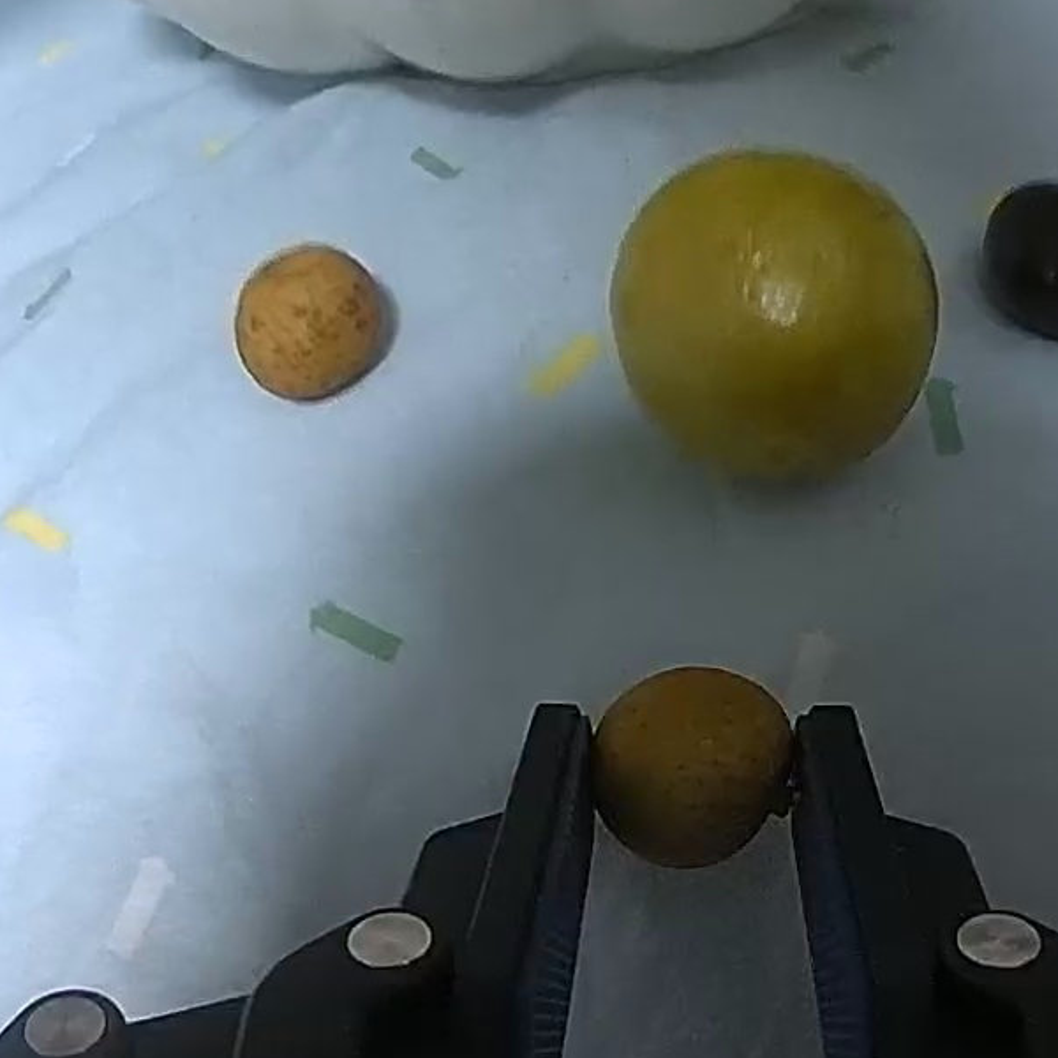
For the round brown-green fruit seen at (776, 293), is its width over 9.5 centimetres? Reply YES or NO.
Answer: NO.
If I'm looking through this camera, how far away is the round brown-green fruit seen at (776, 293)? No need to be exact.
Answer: That's 14 centimetres.
